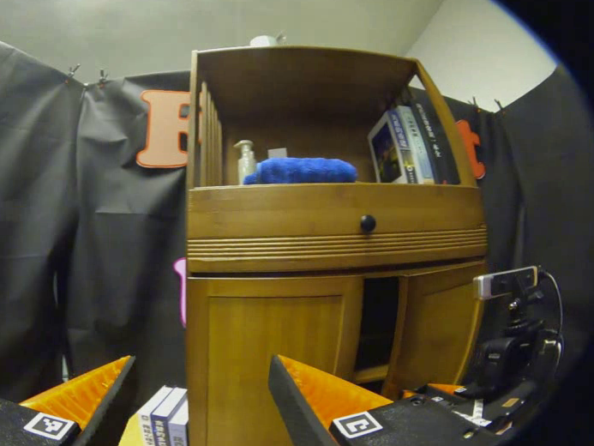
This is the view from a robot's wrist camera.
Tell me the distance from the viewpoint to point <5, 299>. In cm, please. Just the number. 29.5
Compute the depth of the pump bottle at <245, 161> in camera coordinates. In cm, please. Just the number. 65.5
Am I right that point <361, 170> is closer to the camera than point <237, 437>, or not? No.
